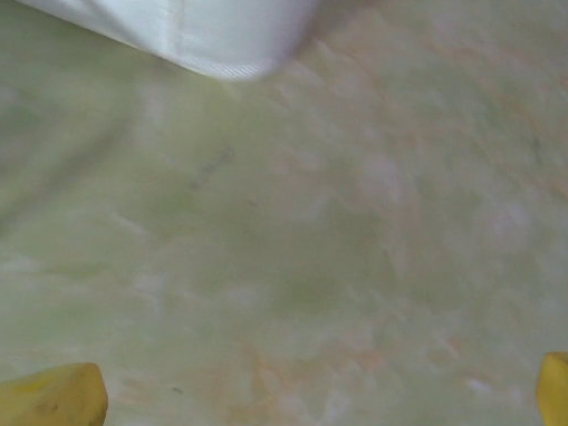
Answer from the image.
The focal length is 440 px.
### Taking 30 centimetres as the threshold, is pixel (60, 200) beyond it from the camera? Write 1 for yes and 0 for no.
0

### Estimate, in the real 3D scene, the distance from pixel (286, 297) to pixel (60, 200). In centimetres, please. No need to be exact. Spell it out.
Ten centimetres.

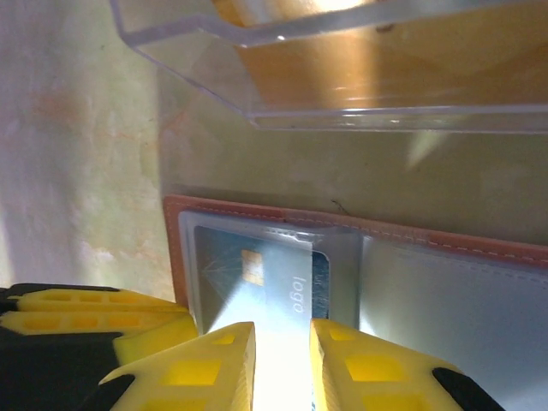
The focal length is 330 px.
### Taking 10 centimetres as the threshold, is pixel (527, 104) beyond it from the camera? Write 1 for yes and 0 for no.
0

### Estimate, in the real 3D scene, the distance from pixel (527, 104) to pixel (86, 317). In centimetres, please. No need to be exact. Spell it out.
Fourteen centimetres.

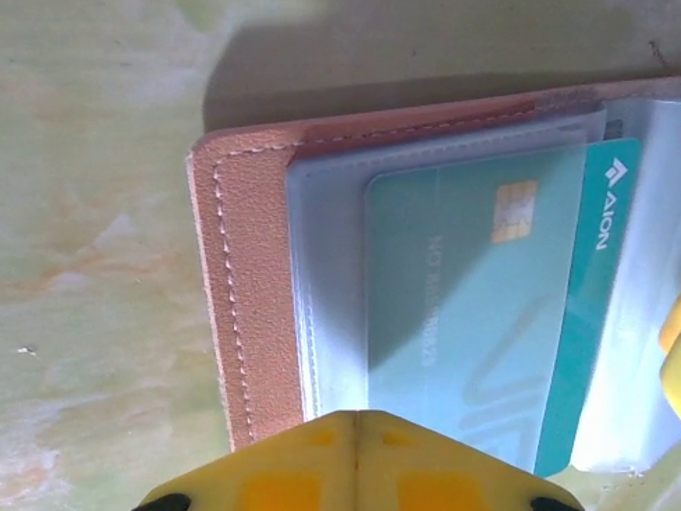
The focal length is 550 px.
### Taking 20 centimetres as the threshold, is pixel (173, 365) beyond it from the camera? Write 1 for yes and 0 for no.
0

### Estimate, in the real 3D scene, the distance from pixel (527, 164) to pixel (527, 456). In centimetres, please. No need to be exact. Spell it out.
Eight centimetres.

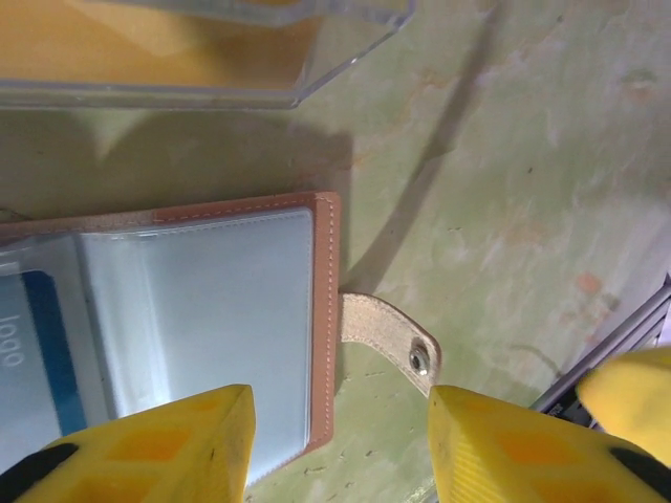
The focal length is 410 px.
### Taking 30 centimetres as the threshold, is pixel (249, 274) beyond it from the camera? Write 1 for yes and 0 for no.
0

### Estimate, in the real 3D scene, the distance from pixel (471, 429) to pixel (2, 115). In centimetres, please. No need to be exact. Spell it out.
Eleven centimetres.

